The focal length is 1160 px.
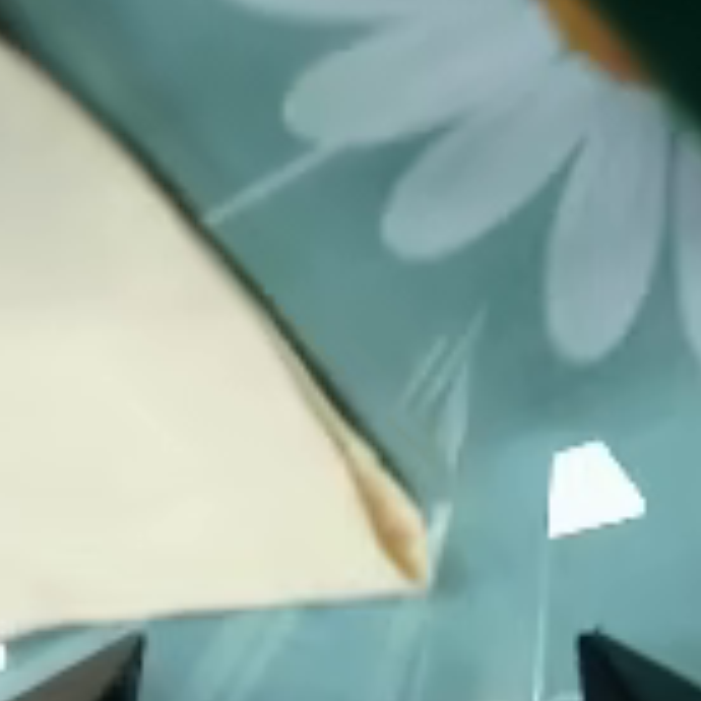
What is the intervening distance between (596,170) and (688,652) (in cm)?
10.1

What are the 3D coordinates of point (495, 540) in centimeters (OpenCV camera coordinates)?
(2.8, 3.6, 21.9)

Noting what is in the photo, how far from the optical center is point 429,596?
0.777 feet

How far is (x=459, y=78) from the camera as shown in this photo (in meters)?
0.166

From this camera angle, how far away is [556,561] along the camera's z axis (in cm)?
21.6

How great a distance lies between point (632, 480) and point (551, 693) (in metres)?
0.067

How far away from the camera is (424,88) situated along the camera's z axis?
0.170 meters

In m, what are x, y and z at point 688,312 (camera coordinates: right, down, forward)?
(0.050, -0.006, 0.174)

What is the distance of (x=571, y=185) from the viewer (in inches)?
6.66

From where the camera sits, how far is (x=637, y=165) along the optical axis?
16.3cm

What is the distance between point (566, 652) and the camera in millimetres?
231

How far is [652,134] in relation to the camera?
160 mm

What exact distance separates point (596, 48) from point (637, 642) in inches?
4.67

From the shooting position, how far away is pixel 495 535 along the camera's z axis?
0.219 m

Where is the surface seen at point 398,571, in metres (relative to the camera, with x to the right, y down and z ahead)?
(0.010, 0.045, 0.235)
